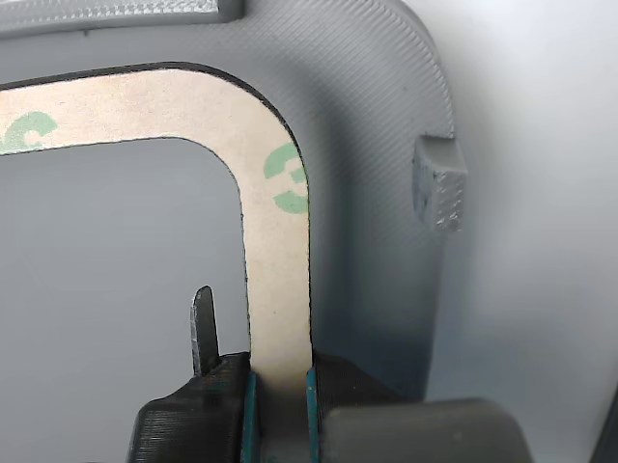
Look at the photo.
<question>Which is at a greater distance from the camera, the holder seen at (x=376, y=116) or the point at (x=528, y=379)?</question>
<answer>the point at (x=528, y=379)</answer>
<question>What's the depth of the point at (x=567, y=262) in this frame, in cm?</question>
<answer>20.3 cm</answer>
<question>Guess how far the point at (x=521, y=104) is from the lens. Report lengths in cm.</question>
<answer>18.3 cm</answer>
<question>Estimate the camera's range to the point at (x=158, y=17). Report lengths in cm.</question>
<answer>10.9 cm</answer>
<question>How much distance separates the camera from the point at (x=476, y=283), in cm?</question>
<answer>20.9 cm</answer>
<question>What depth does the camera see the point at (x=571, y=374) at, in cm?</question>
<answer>22.1 cm</answer>
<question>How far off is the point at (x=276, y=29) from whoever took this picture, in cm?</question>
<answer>12.6 cm</answer>
